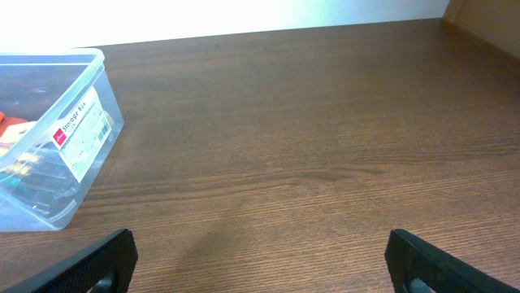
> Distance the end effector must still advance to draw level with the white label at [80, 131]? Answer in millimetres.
about 158 mm
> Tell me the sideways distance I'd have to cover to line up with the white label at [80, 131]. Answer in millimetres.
169 mm left
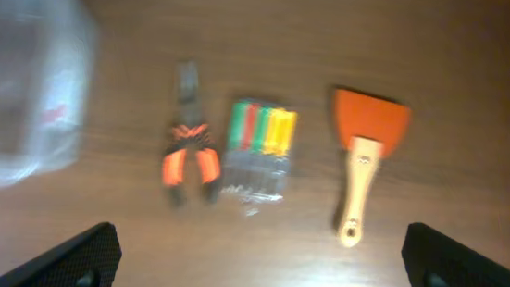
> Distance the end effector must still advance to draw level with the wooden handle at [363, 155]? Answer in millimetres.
about 245 mm
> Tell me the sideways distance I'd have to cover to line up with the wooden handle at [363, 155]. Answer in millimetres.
125 mm right
